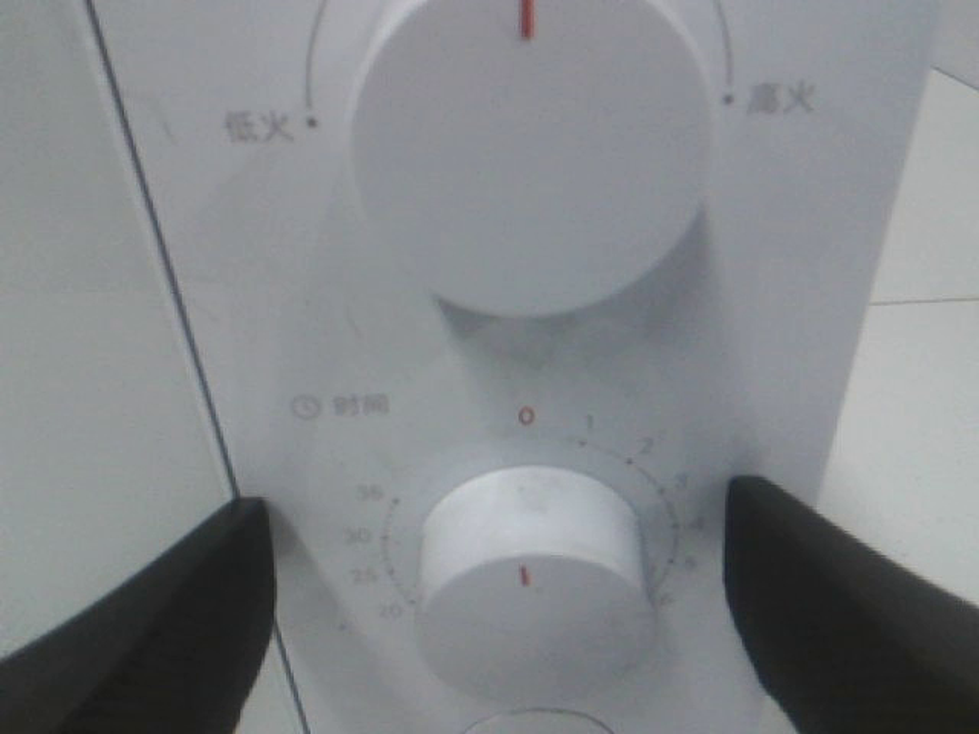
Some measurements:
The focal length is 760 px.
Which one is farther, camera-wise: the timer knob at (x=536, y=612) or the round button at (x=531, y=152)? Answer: Comparing the timer knob at (x=536, y=612) with the round button at (x=531, y=152), the object at greater depth is the timer knob.
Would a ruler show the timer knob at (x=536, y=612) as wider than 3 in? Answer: No.
